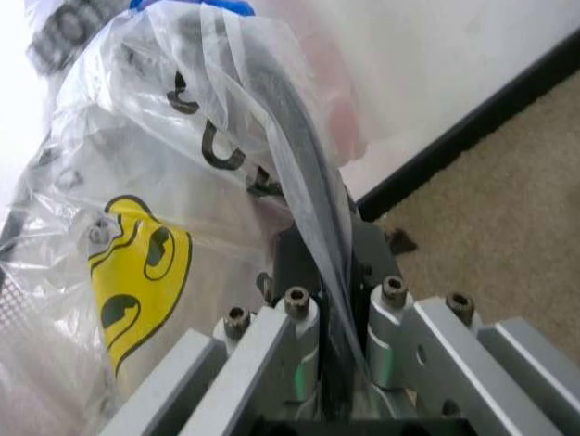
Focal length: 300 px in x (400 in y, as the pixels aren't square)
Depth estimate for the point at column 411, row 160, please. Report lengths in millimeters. approx. 509 mm
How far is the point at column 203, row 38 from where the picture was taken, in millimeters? approx. 119 mm
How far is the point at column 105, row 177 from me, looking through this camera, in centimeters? approx. 15.3 cm
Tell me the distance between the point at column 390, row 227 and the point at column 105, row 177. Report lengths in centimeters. approx. 46.6 cm
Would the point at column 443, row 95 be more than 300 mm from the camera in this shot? yes
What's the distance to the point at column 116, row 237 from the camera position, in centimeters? approx. 13.8 cm
